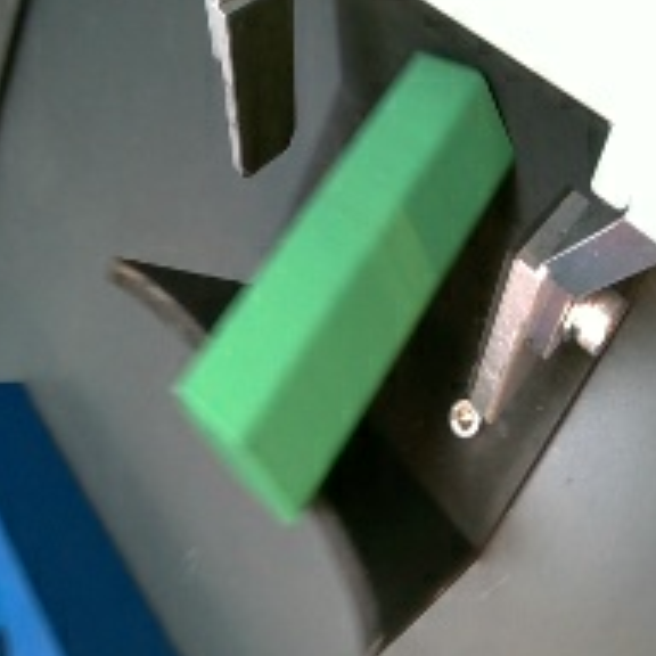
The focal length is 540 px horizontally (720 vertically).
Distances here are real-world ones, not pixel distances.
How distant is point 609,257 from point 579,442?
3.20 inches

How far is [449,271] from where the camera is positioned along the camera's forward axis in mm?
182

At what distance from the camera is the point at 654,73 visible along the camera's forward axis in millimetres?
63

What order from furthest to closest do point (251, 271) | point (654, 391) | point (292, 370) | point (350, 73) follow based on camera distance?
point (251, 271) → point (350, 73) → point (654, 391) → point (292, 370)

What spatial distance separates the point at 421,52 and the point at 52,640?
0.764 feet

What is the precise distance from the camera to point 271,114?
0.150m

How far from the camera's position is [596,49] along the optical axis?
0.067 metres

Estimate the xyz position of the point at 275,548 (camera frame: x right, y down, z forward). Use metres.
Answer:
(-0.023, 0.071, 0.227)

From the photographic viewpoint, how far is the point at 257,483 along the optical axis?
123 millimetres

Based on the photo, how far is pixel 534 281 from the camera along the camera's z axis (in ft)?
0.344

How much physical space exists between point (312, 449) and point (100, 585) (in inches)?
7.60

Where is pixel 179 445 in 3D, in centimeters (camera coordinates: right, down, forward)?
(-7.3, 4.4, 26.2)

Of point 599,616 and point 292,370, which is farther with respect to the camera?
point 599,616

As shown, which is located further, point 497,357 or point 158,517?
point 158,517

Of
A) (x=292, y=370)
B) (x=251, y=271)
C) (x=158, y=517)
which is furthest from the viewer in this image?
(x=158, y=517)

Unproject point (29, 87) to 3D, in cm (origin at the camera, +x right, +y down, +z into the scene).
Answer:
(-19.4, -11.7, 35.0)

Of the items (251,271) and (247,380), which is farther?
(251,271)

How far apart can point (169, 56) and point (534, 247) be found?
229mm

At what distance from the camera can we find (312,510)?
0.469 feet

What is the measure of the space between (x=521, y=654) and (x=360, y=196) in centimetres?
12.3

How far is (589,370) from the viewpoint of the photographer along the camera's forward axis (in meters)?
0.160

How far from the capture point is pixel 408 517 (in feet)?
0.532

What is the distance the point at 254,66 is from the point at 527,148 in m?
0.077
